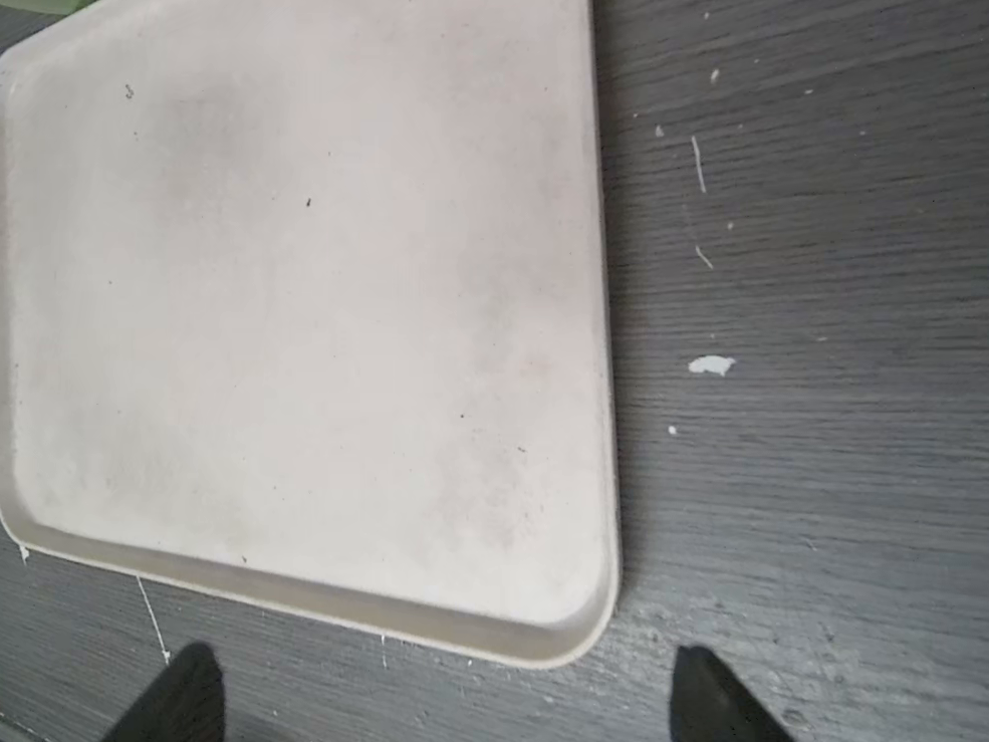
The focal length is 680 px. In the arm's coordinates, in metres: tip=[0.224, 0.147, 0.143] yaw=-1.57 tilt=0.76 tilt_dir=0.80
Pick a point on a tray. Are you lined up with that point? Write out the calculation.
Tray: at (298, 306)
Where the gripper would land, going straight down: (707, 490)
Gap right in the picture: about -0.165 m
Gap up in the picture: about 0.052 m
Picture right, in the arm's axes = (cos(yaw), sin(yaw)) = (cos(-1.57), sin(-1.57)) = (0.001, -1.000)
Picture up, in the arm's axes = (-sin(yaw), cos(yaw)) = (1.000, 0.001)
Move = gap right * picture right + gap up * picture up = -0.165 * (0.001, -1.000) + 0.052 * (1.000, 0.001) = (0.052, 0.165) m
Target = tip + move = (0.224, 0.147) + (0.052, 0.165) = (0.276, 0.312) m
Length of the move = sqrt(0.052^2 + 0.165^2) = 0.173 m
Lined up (within 0.02 m)? 0.173 >= 0.02, so no
